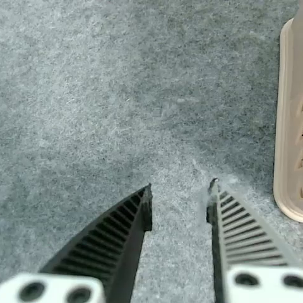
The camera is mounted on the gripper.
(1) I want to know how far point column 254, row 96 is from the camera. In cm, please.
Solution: The camera is 19.3 cm from point column 254, row 96.
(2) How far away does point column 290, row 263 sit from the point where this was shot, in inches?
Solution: 3.1 in, roughly.
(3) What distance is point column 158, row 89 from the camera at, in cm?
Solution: The camera is 20.3 cm from point column 158, row 89.
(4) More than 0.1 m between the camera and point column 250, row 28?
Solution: Yes
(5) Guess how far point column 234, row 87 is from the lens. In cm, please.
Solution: 19.6 cm.
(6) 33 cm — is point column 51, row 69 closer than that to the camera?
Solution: Yes
